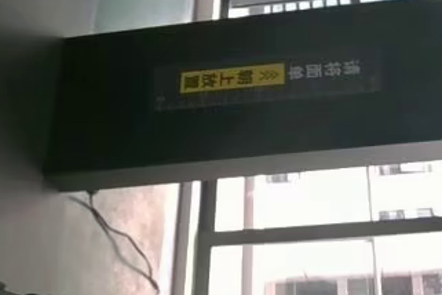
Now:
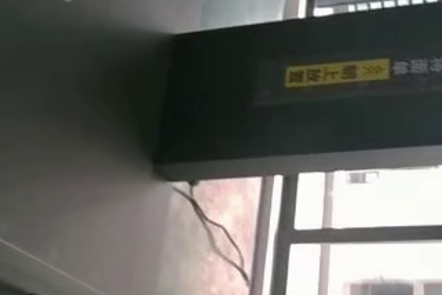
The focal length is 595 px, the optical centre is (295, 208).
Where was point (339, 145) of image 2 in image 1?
[239, 151]
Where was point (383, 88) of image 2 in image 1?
[279, 93]
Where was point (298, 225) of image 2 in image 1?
[218, 227]
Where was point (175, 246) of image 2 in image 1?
[74, 258]
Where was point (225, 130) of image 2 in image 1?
[119, 137]
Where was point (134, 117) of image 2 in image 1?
[19, 126]
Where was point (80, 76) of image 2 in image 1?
out of view
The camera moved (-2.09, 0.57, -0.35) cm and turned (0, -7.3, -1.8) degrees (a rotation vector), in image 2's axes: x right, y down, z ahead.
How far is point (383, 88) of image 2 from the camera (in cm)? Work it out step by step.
Same point in image 1: (279, 93)
Lens distortion: small
Corrected for the turn = (279, 93) rotated by (0, 7.3, 1.8) degrees = (359, 93)
Shift in x = 359 - 383 = -24 px
Pixels from centre = 359 - 295 = 64 px
Depth = (focal length * move right - pixels from centre * move ahead) / shift = (595 * (-2.09) - 64 * (-0.35)) / (-24) = (-1243.55 - (-22.4)) / (-24) = -1221.15 / (-24) = 50.9 cm
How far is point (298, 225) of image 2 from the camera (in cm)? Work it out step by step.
Same point in image 1: (218, 227)
Lens distortion: small
Corrected for the turn = (218, 227) rotated by (0, 7.3, 1.8) degrees = (294, 226)
Shift in x = 294 - 298 = -4 px, too small to triangulate
Estimated depth ≈ 390.1 cm
